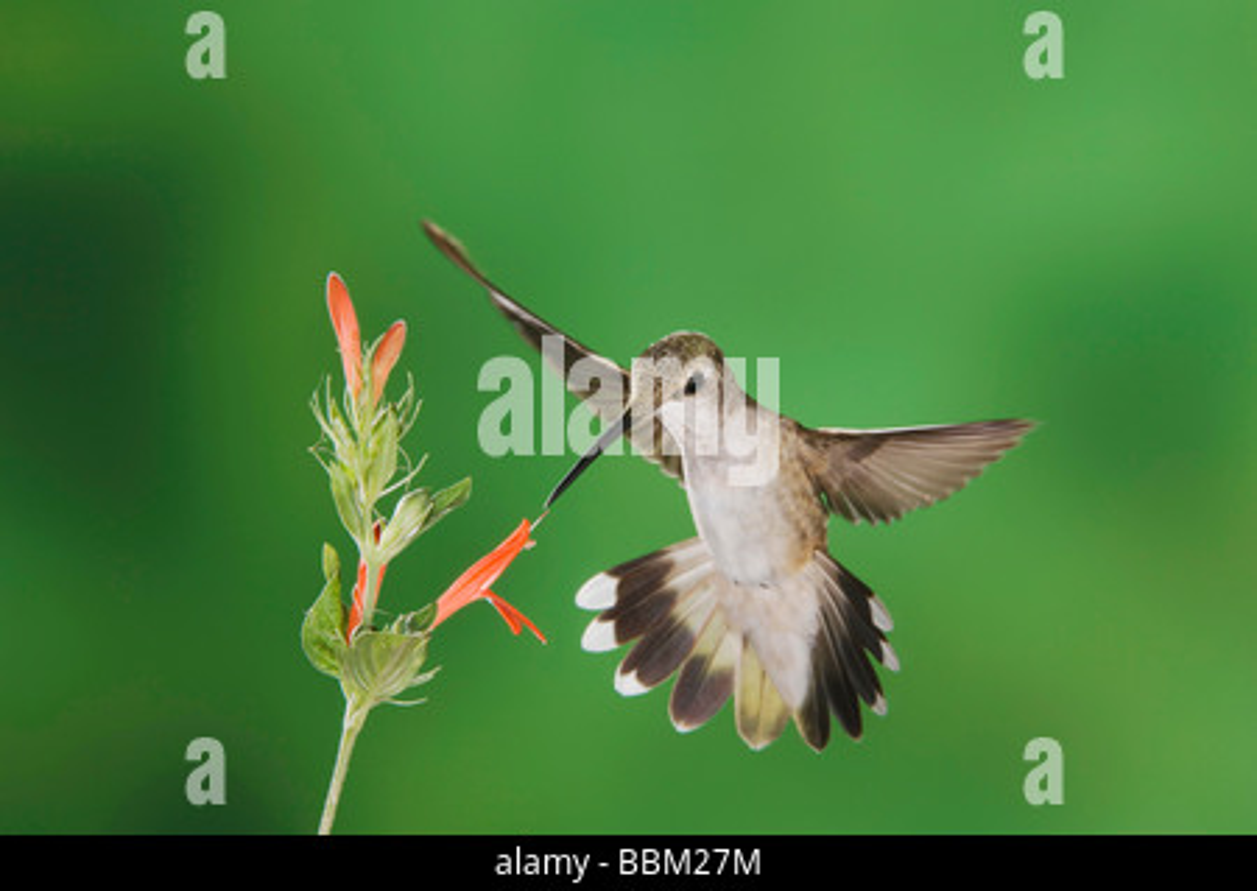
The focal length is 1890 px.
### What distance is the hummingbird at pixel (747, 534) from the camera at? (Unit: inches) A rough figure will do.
11

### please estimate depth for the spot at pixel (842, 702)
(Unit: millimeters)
283

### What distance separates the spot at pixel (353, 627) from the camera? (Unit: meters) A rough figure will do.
0.20

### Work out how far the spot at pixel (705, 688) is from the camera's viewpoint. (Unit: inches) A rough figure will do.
11

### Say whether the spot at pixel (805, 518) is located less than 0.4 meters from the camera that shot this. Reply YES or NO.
YES

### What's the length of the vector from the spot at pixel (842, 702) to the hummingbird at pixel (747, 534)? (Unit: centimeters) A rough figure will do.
3

